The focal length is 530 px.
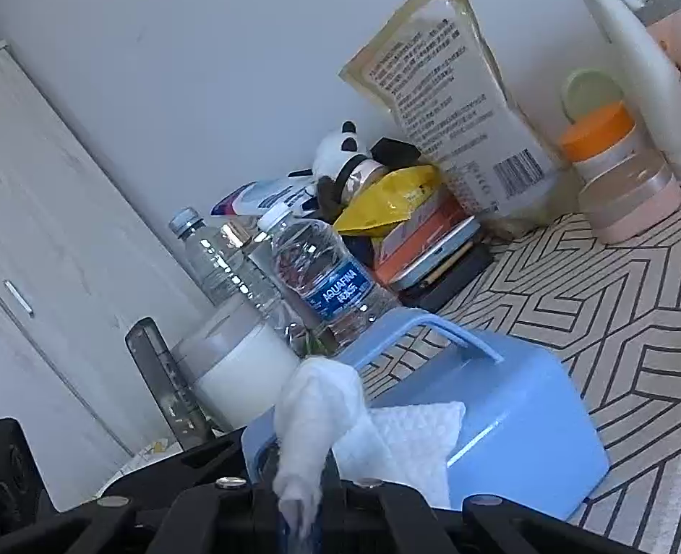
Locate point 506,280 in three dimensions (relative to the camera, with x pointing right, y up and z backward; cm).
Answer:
(12.1, -0.1, -38.2)

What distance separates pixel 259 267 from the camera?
0.499 meters

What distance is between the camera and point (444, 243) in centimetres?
44.0

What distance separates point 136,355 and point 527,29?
0.452 meters

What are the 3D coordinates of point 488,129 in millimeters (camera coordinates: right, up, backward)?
(113, 114, -390)

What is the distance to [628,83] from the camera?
28.8 cm

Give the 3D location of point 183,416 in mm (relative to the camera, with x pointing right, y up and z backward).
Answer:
(-116, -103, -379)

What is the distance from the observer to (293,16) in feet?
1.993

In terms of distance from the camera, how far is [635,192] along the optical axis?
280mm

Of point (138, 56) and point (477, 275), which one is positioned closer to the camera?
point (477, 275)

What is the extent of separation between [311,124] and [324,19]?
0.496 feet

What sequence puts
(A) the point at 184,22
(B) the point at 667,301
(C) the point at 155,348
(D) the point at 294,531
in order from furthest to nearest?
(A) the point at 184,22 > (C) the point at 155,348 > (B) the point at 667,301 > (D) the point at 294,531

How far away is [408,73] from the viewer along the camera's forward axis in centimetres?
42.3

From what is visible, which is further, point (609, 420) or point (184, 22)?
point (184, 22)

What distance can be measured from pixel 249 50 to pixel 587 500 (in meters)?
0.674

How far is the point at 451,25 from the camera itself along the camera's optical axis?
1.194 ft

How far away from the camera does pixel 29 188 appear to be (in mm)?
955

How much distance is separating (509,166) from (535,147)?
2.7 cm

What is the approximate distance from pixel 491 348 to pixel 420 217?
0.309 metres

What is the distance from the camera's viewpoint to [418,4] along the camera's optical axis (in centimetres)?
37.3

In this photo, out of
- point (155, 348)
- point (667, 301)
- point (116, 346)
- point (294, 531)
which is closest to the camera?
point (294, 531)

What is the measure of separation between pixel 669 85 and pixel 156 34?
0.722 meters

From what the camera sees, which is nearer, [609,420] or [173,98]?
[609,420]
